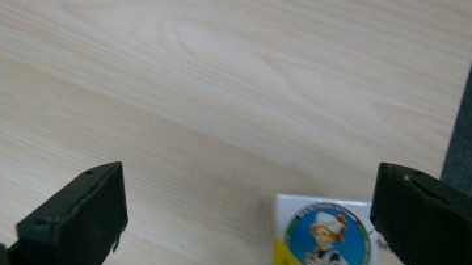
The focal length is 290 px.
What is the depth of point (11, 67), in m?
0.207
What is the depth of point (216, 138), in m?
0.199
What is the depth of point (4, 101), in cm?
20.3
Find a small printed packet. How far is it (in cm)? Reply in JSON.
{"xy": [325, 260], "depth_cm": 12.3}
